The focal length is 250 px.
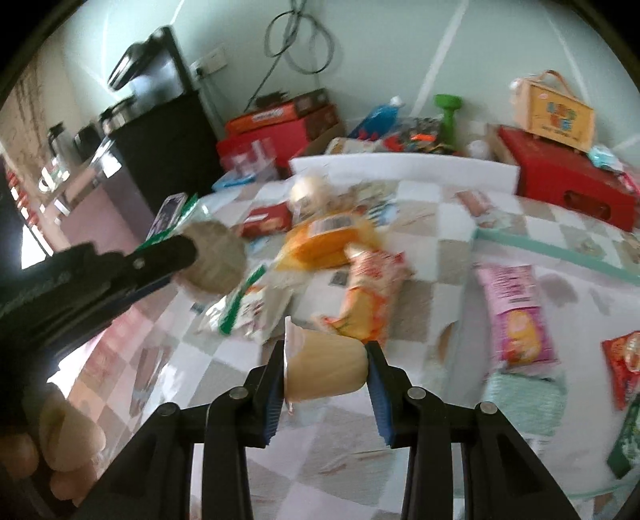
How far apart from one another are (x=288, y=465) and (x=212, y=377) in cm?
10.8

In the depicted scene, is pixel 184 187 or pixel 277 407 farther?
pixel 184 187

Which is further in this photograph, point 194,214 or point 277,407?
point 194,214

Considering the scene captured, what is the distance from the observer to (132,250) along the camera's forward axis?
0.698m

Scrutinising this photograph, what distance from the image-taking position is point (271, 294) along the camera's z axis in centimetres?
22.8

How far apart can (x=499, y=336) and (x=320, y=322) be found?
13.1 centimetres

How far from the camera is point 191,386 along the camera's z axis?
19.8 cm

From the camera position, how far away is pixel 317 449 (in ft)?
0.475

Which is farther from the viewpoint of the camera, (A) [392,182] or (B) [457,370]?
(A) [392,182]

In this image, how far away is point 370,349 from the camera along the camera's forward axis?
108 millimetres

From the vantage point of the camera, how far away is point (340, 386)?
0.100 m

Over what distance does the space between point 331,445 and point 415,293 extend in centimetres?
14.6

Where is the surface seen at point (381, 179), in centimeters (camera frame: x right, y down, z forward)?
(8.9, -15.8, 34.8)

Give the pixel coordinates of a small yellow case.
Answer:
(560, 113)

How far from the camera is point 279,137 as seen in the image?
50.8cm

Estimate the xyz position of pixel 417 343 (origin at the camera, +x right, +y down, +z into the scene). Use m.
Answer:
(0.075, 0.049, 0.181)

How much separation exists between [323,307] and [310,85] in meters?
0.657

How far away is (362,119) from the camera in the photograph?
0.570 meters
